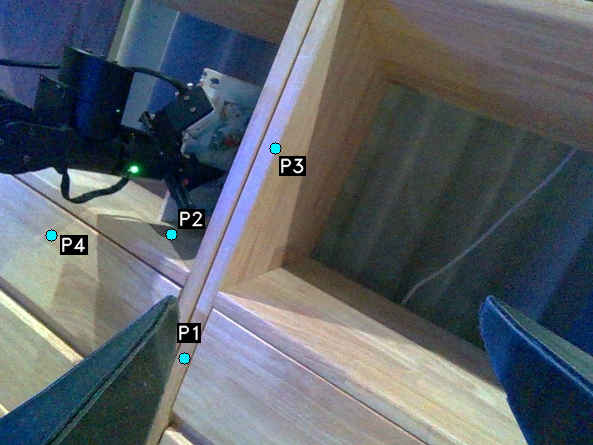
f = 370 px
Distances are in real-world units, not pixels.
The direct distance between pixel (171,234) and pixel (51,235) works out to 158mm.
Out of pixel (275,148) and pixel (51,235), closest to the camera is pixel (275,148).
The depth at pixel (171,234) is 486mm.
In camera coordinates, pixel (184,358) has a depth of 407mm.
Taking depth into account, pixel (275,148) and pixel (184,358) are 249mm apart.
